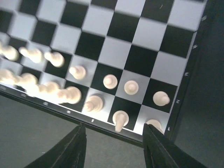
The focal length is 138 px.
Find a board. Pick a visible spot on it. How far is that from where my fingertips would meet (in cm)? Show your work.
Where the fingertips would meet: at (114, 132), depth: about 9.6 cm
Board: at (115, 52), depth: about 15.9 cm
Forward = object depth - fingertip depth = 15.9 - 9.6 = 6.3 cm
Right of the fingertips: about 0.3 cm
Down from the fingertips: about -7.0 cm
Straight-line distance = sqrt(forward^2 + right^2 + down^2) = sqrt(6.3^2 + 0.3^2 + (-7.0)^2) = 9.4 cm
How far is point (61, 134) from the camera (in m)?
0.181
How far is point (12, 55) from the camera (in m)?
0.174
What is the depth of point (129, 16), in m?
0.159
